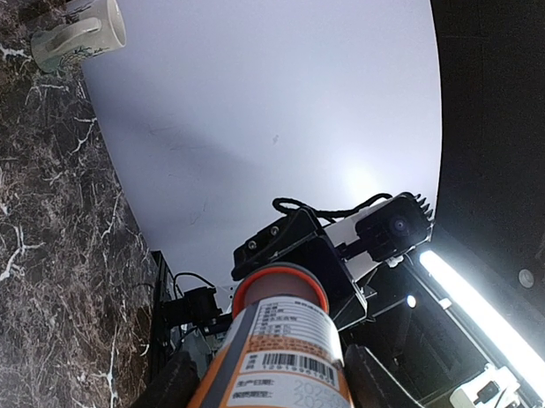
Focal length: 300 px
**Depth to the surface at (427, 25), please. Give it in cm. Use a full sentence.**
Along the camera's viewing axis, the surface at (427, 25) is 70.2 cm out.

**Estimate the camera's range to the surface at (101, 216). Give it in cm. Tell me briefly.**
The scene depth at the surface at (101, 216) is 49.1 cm.

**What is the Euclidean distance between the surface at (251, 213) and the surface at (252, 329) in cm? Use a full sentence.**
In the real scene, the surface at (251, 213) and the surface at (252, 329) are separated by 73.2 cm, point to point.

